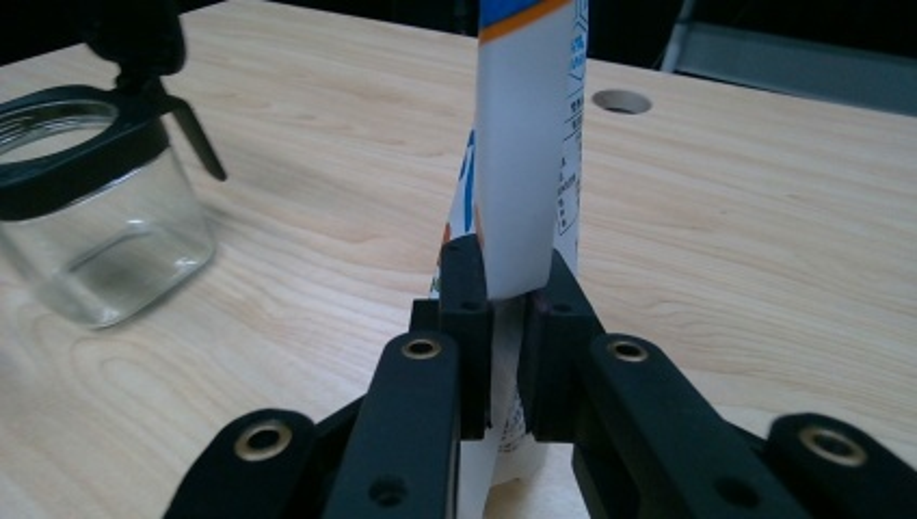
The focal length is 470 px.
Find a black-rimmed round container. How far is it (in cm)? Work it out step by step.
Pixel: (107, 238)
Edge pixels: (41, 92), (136, 310)
Size in the image = √((136 − 41)² + (310 − 92)²) = 238 px
True size ≈ 10.6 cm
Depth = focal length × true size / size in the image = 470 × 10.6 / 238 = 20.9 cm
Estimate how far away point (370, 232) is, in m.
0.268
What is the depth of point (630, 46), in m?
1.558
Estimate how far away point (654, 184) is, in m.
0.304
